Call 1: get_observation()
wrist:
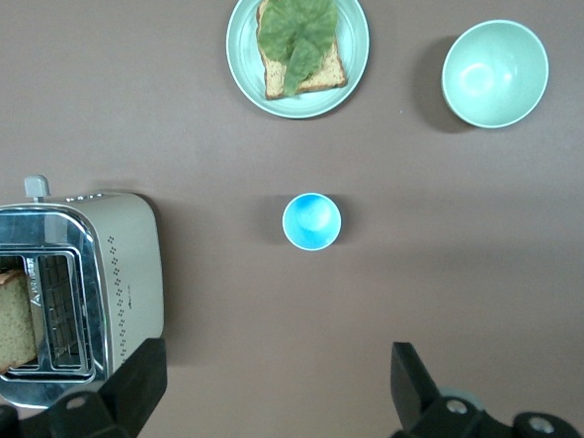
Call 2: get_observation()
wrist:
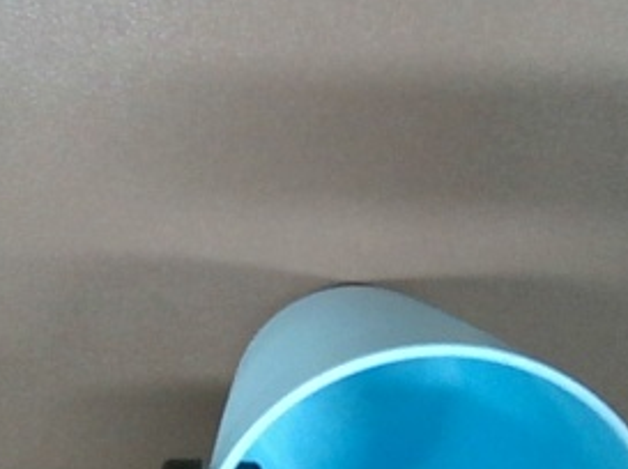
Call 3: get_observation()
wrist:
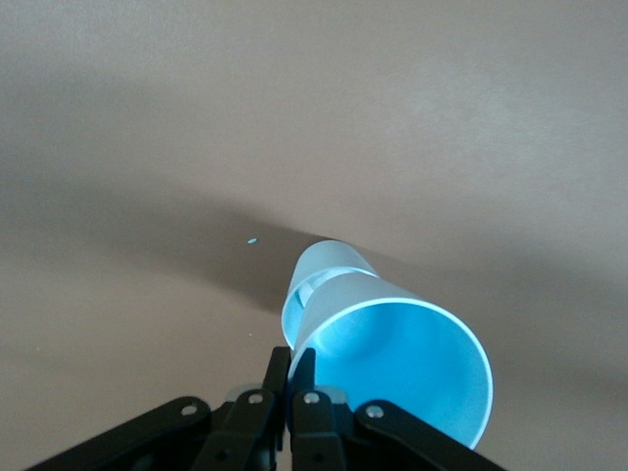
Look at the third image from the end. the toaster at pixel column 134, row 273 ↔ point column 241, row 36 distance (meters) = 0.361
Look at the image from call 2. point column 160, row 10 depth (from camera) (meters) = 0.200
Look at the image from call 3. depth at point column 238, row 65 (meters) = 0.269
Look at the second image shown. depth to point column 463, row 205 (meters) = 0.211
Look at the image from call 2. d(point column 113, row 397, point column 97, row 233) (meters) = 0.041
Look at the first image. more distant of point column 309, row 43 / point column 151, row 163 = point column 151, row 163
